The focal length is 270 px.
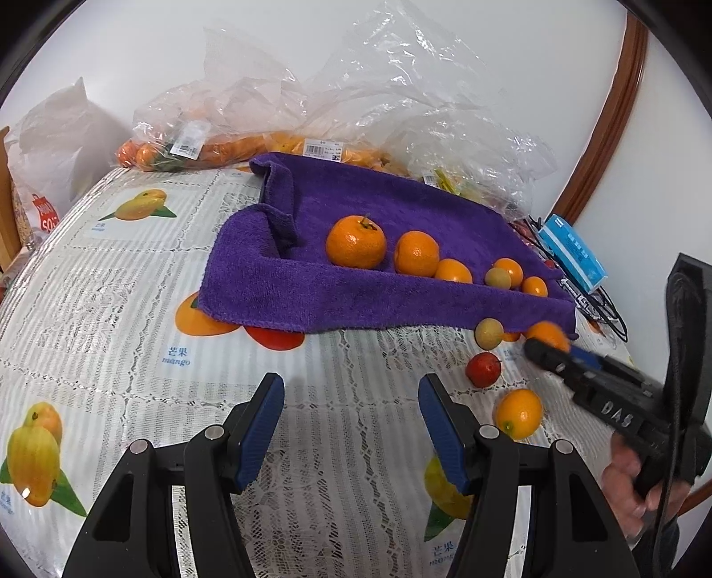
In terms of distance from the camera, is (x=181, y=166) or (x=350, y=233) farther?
(x=181, y=166)

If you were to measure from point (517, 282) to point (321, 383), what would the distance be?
0.237 m

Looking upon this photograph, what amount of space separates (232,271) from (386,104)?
29.1 cm

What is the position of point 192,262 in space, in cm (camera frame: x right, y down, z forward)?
(-11.5, -3.4, 17.3)

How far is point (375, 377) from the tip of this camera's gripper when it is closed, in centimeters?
2.9

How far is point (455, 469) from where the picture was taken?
68 mm

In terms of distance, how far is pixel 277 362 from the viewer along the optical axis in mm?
144

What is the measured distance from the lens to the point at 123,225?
175 millimetres

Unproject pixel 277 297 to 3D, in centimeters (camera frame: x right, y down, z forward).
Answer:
(-4.0, -0.6, 14.7)

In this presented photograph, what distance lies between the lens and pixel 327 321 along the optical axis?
160mm

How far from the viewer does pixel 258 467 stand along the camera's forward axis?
7.2cm

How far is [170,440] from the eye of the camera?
96mm

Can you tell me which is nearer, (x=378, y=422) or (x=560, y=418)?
(x=378, y=422)

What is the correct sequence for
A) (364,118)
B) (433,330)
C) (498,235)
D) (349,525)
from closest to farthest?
(349,525) < (433,330) < (364,118) < (498,235)

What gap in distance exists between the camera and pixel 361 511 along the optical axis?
0.100 metres

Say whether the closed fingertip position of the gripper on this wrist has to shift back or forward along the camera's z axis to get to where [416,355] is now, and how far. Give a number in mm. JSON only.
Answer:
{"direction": "forward", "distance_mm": 47}

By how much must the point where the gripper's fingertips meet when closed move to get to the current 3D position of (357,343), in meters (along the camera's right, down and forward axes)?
(0.004, -0.013, 0.038)

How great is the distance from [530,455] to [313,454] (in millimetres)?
93

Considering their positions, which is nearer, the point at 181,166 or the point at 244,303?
the point at 244,303

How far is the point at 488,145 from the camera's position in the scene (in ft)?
0.905

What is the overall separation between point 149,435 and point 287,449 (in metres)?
0.069

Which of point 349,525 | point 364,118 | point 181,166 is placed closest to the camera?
point 349,525

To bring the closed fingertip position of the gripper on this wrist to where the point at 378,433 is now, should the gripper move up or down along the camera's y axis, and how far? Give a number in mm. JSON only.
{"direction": "down", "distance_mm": 30}

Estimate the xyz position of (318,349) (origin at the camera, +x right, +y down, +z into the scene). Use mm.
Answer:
(-19, 24, 157)

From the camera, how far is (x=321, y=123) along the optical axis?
11.87 inches

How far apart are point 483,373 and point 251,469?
0.498ft

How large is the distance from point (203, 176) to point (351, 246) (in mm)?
221
